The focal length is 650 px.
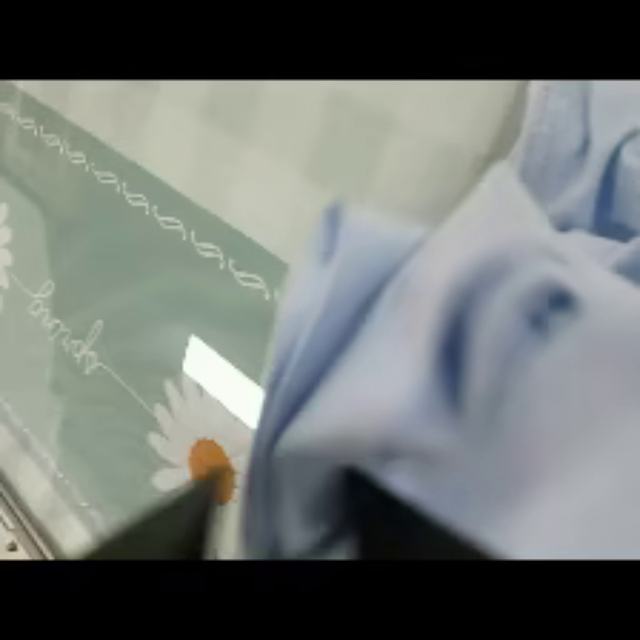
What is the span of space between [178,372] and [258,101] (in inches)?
6.24

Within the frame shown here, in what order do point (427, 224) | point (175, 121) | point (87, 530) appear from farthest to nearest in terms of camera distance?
point (87, 530)
point (175, 121)
point (427, 224)

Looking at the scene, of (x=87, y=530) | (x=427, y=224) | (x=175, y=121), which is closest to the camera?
(x=427, y=224)

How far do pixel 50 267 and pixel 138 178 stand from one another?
133mm

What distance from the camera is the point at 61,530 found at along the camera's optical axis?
53.2 centimetres

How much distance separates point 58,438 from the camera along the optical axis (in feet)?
1.674

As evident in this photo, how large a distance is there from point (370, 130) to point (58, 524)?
41.3cm

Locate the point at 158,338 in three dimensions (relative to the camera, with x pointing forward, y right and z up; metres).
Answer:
(0.393, -0.071, 0.010)

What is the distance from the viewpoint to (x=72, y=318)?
1.527ft

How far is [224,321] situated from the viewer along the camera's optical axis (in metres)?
0.348

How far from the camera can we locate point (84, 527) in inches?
19.76

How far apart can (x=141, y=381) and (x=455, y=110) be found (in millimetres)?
254

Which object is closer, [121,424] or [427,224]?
[427,224]

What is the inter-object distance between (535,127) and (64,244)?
33.6 cm

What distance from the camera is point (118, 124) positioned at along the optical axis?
1.279 feet

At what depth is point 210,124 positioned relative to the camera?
0.333 m

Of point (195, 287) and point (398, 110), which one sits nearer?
point (398, 110)

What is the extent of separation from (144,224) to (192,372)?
93 millimetres

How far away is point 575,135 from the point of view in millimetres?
212

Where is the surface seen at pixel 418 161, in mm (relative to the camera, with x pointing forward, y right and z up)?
(253, 54, 75)

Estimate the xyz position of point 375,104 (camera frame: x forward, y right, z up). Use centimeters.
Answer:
(26.3, 3.9, 10.1)

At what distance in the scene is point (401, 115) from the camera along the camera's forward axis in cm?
25.6
